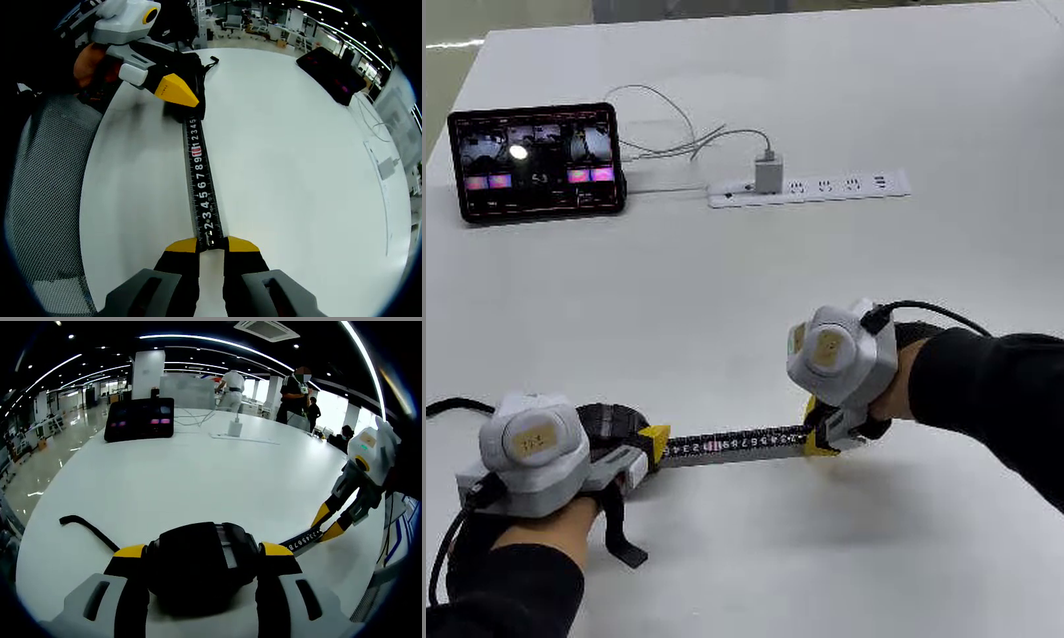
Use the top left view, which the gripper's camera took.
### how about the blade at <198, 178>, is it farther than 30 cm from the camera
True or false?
False.

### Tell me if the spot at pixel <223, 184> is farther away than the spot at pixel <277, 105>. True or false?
False.

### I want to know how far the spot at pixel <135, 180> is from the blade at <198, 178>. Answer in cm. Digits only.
8.5

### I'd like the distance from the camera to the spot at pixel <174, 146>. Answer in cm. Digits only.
17.3

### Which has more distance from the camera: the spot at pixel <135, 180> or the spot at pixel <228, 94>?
spot at pixel <228, 94>

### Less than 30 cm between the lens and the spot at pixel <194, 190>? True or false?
True.

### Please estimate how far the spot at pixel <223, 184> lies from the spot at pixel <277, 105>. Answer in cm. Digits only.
17.0

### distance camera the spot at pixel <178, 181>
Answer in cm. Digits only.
15.3

